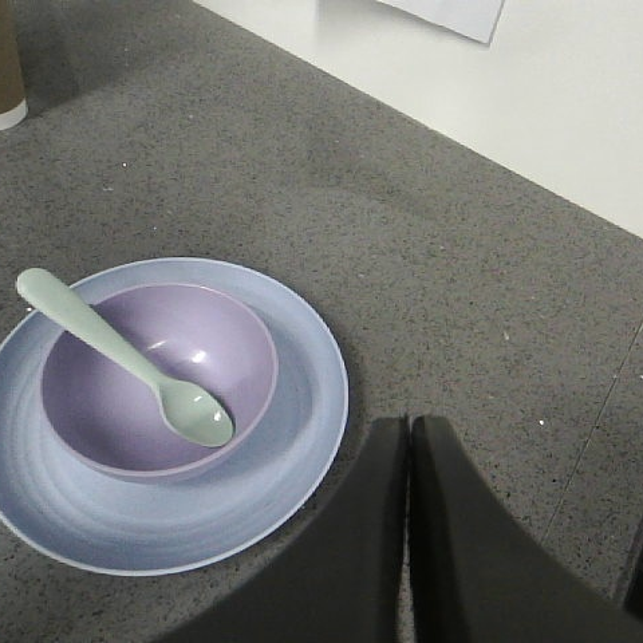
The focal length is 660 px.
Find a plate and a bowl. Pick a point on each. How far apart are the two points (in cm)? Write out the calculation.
Plate: pixel (94, 521), depth ≈ 37.8 cm
Bowl: pixel (197, 334), depth ≈ 46.5 cm
Difference across the image ≈ 10.5 cm
Depth difference = 46.5 − 37.8 = 8.7 cm
Straight-line distance = √(difference across the image² + depth difference²) = √(10.5² + 8.7²) = 13.6 cm
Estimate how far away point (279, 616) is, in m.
0.061
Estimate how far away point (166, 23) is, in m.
0.724
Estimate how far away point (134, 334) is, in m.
0.449
